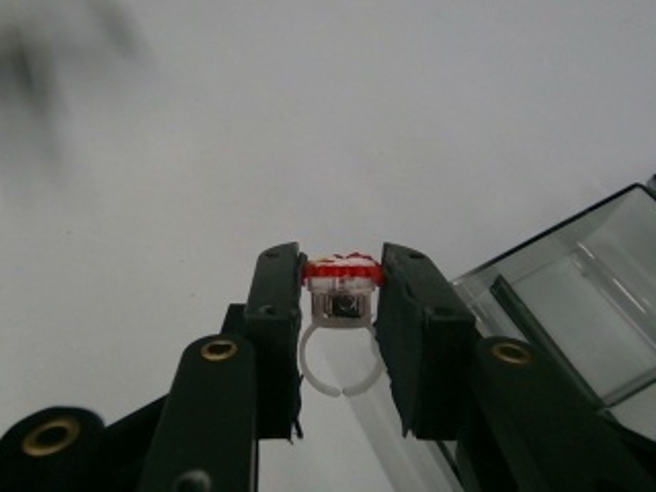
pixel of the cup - Cup not visible.
